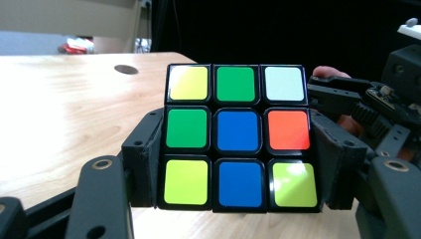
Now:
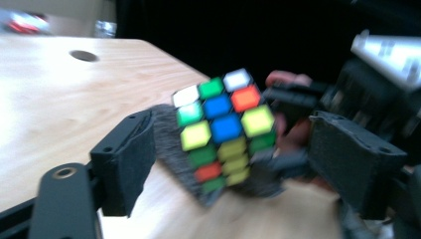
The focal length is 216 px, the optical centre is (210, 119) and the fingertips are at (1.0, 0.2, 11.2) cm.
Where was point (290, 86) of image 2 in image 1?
[330, 77]
